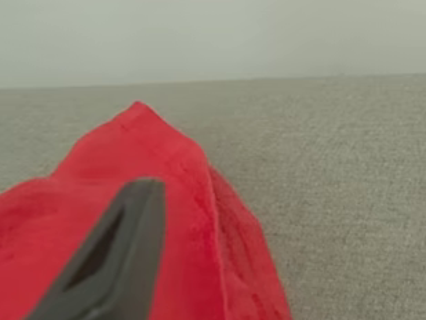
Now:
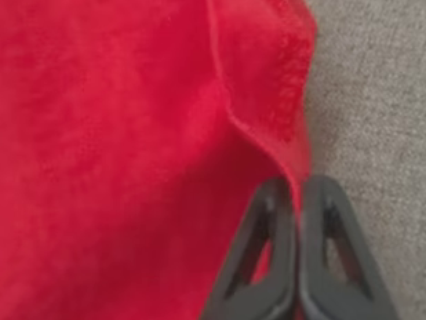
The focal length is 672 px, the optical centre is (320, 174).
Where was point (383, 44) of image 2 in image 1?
out of view
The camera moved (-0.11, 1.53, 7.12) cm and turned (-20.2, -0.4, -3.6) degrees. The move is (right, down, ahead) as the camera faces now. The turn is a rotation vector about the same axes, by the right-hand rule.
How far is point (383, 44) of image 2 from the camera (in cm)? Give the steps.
Same point in image 1: out of view, so can't triangulate
Estimated depth: about 14.5 cm
